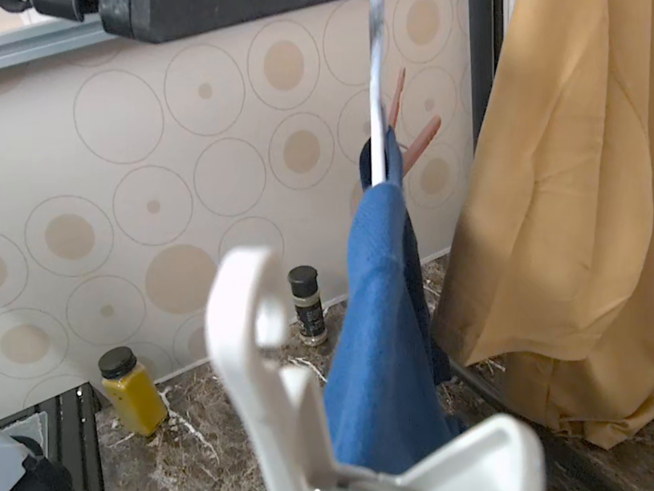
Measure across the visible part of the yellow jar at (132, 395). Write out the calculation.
Real span ≈ 11.6 cm
Edge pixels: (107, 351), (154, 433)
Apparent span = sqrt((154 - 107)^2 + (433 - 351)^2) = 95 px
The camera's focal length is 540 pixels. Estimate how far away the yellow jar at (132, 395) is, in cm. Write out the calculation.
Depth = focal length * real span / apparent span = 540 * 11.6 / 95 = 65.9 cm
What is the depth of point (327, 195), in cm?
84.2
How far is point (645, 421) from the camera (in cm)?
56.0
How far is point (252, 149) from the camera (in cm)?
75.7
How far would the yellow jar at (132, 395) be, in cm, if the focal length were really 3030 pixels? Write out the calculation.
Depth = focal length * real span / apparent span = 3030 * 11.6 / 95 = 370.0 cm
